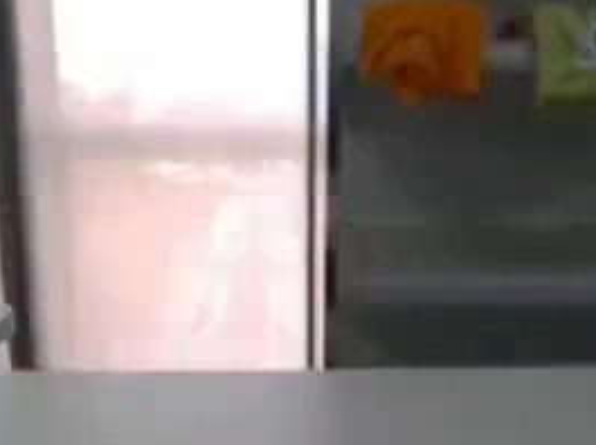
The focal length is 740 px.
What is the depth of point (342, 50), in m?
1.122
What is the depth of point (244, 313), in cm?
177.3
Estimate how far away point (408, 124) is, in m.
1.472
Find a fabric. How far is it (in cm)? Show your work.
Pixel: (421, 30)
Edge pixels: (363, 49), (484, 49)
Size in the image = 484 - 363 = 121 px
Physical size ~ 17.8 cm
Depth = focal length * physical size / size in the image = 740 * 17.8 / 121 = 108.9 cm
